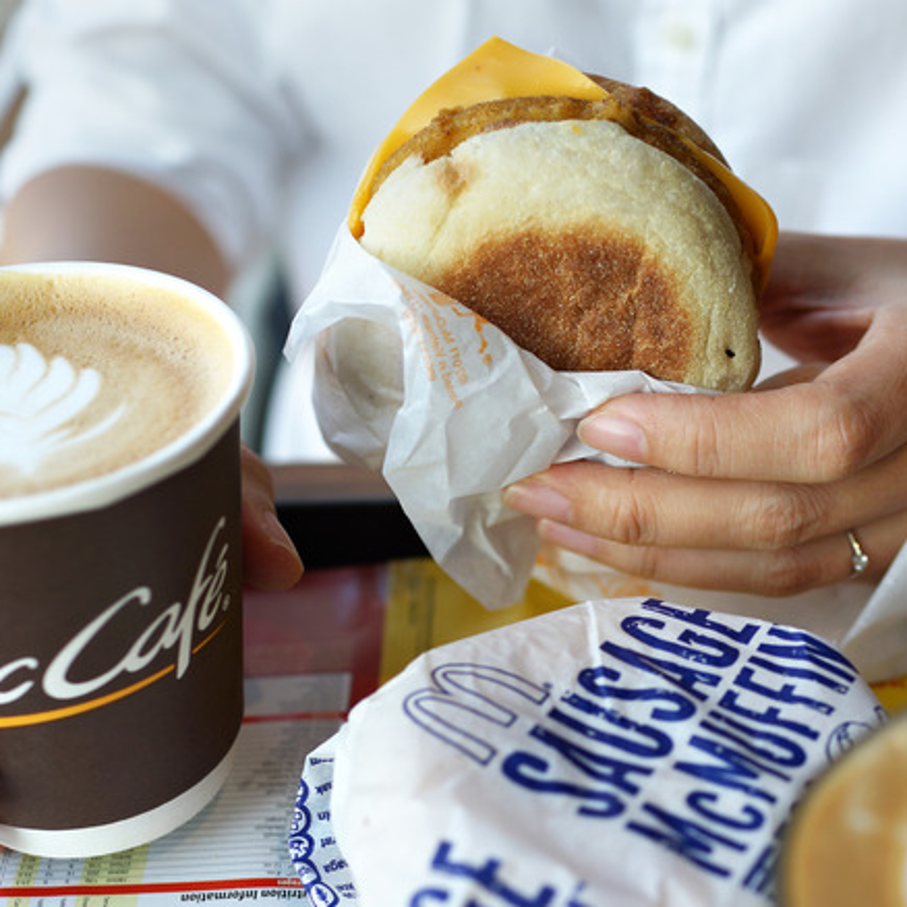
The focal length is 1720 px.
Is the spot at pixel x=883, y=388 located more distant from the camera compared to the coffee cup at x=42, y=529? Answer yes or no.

yes

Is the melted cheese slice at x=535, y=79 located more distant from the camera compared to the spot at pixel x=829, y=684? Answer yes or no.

yes

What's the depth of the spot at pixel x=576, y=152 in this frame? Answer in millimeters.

It's roughly 364 mm from the lens.

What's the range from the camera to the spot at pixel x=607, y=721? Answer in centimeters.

About 32.3 cm.

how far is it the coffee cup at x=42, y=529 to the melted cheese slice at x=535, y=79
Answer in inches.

Roughly 6.3 in in a straight line.

